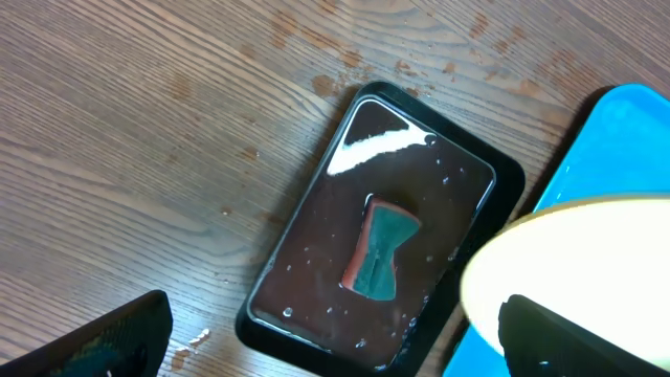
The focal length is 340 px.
Question: How far is the black tray located at <277, 345> beyond where the jaws currently end, along the gripper axis?
Answer: 16.5 centimeters

Question: To get the tool pointing straight at the black tray located at <277, 345>, which way do I go and by how much?
Answer: 5.8 centimeters to the left, 21.7 centimeters down

